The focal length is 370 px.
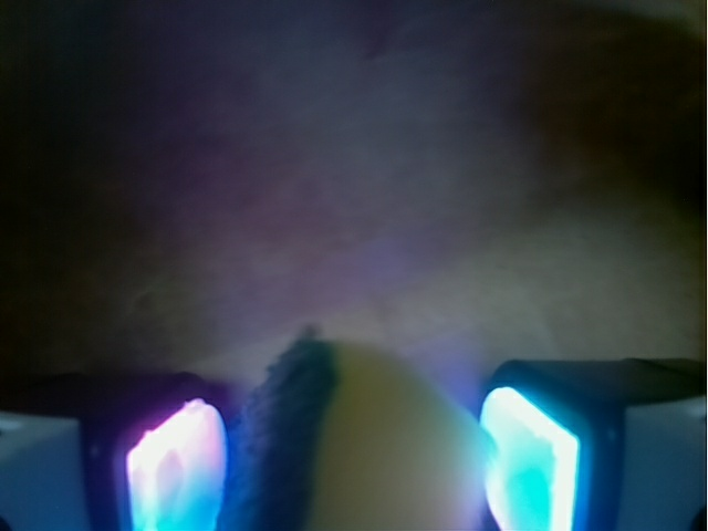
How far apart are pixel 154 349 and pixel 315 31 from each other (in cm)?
8.3

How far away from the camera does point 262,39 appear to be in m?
0.083

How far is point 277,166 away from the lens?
0.086 metres

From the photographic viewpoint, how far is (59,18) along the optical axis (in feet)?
0.266

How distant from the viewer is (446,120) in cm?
8.5

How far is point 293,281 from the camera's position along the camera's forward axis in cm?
8.7

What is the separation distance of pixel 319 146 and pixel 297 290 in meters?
0.034

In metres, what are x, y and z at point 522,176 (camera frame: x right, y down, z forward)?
(0.045, -0.023, 0.086)

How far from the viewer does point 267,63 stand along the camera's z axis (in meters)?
0.083

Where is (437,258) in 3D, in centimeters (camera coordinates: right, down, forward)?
(2.4, -0.3, 8.6)

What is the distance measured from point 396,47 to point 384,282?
0.055m

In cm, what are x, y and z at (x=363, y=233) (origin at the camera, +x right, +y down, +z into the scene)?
(0.6, -0.9, 8.7)

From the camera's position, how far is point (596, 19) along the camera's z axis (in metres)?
0.082

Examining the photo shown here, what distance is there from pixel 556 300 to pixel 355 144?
0.196 ft

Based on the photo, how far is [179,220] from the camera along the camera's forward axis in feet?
0.280

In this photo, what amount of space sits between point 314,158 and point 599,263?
0.071 m

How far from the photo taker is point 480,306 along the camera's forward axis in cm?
8.5
